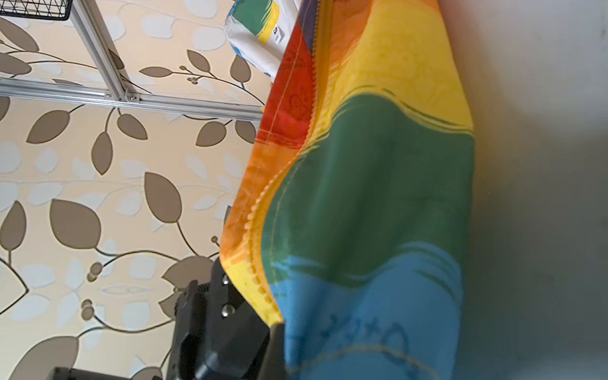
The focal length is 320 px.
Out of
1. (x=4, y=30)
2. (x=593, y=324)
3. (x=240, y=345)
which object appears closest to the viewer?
(x=593, y=324)

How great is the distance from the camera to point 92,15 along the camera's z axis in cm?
58.7

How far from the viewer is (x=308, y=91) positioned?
0.562ft

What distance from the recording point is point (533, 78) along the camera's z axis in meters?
0.109

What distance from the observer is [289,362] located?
0.258 ft

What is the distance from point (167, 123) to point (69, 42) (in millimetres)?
292

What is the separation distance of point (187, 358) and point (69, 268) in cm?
74.8

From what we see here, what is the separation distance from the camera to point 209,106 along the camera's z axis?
905mm

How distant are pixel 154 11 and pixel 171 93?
0.974ft

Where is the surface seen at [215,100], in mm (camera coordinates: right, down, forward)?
(-259, -248, 896)

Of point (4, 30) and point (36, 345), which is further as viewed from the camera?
point (36, 345)

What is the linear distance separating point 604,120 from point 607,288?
4.3cm

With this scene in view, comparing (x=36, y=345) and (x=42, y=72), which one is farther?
(x=42, y=72)

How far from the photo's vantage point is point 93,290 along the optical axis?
2.471 feet

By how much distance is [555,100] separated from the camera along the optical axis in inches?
3.98

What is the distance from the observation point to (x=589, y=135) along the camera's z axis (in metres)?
0.093

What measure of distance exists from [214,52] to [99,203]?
1.541 feet

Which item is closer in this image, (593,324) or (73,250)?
(593,324)

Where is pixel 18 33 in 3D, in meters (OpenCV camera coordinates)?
(-0.622, -0.319, 0.640)

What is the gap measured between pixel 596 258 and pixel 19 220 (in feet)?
3.316

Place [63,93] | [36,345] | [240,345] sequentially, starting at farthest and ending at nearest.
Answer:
[63,93]
[36,345]
[240,345]

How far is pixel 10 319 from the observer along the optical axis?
27.63 inches

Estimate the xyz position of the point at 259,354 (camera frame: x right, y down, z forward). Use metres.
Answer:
(-0.026, 0.087, 0.187)
